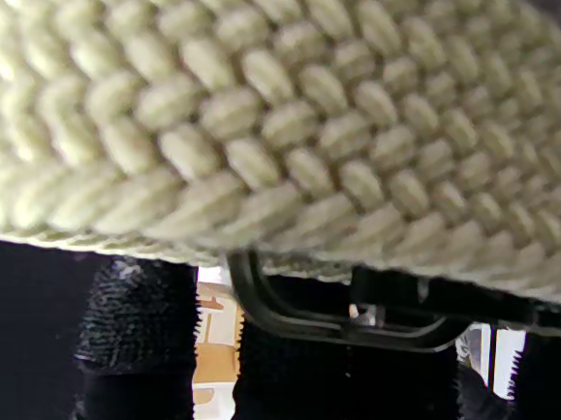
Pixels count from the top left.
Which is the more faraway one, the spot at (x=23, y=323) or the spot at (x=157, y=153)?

the spot at (x=23, y=323)

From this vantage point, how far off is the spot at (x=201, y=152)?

53 mm

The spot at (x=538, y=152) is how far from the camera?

58 mm

